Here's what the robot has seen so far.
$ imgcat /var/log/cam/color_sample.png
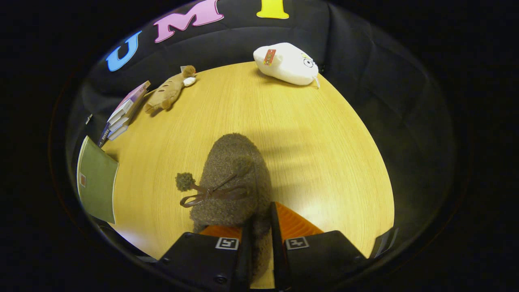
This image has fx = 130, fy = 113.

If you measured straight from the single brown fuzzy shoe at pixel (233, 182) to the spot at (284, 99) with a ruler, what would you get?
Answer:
I'd say 9.3 inches.
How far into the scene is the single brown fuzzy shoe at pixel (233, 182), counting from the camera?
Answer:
The depth is 5.0 inches.
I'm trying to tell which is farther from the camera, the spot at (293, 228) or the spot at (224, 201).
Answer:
The more distant is the spot at (224, 201).
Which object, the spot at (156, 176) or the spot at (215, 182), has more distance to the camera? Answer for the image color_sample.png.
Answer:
The more distant is the spot at (156, 176).
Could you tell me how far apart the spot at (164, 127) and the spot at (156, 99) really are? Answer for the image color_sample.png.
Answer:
It's about 5.3 inches.
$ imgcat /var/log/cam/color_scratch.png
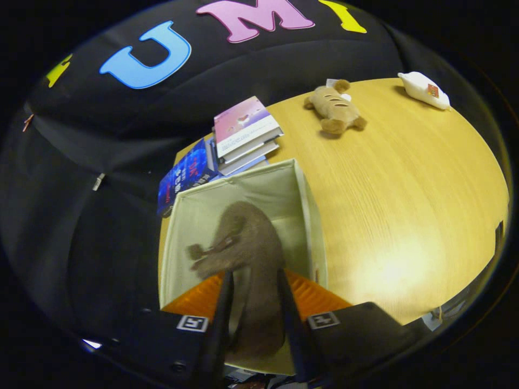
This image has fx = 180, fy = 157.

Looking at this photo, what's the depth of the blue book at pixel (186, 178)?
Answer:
About 19.9 inches.
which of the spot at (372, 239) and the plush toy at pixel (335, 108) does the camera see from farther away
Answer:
The plush toy at pixel (335, 108) lies farther out.
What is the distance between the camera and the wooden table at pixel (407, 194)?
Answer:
Its depth is about 9.9 inches.
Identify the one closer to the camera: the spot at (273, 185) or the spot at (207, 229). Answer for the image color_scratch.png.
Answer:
The spot at (273, 185) is nearer.
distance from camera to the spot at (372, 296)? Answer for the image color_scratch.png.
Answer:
The camera is 7.8 inches from the spot at (372, 296).
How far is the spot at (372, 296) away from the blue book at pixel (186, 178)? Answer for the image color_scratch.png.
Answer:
Just about 22.4 inches.
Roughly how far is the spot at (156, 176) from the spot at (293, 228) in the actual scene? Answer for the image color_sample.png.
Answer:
10.7 inches or so.
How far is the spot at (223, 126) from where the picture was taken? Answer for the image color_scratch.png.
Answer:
I'd estimate 18.1 inches.
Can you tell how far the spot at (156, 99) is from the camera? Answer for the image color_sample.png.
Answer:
The depth is 11.1 inches.
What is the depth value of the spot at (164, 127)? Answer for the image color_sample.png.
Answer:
Roughly 11.1 inches.
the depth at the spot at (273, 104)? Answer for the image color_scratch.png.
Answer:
Roughly 24.9 inches.
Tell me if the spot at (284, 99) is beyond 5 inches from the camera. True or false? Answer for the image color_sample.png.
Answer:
True
